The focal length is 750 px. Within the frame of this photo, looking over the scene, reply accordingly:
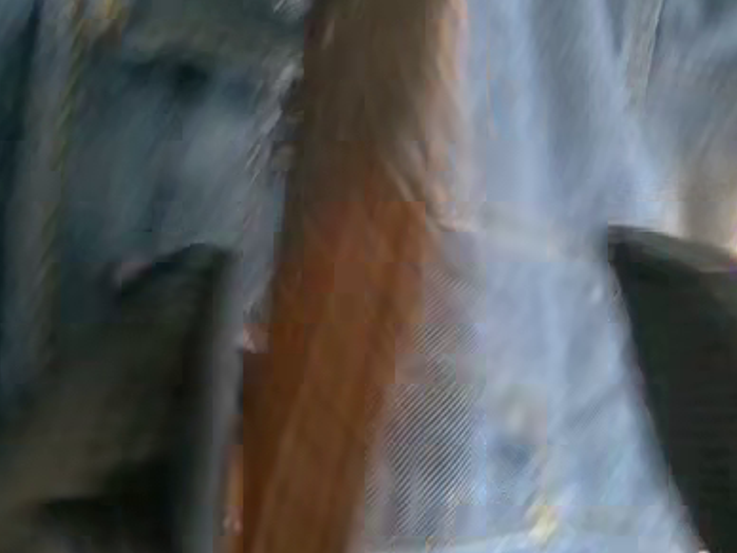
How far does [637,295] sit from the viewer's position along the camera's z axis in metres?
0.091

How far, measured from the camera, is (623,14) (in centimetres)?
26.0

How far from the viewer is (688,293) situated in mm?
80

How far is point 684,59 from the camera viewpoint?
0.286 meters

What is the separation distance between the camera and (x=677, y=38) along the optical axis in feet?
0.928

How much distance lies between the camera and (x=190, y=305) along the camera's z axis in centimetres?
7.6

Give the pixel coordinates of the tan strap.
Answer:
(348, 270)
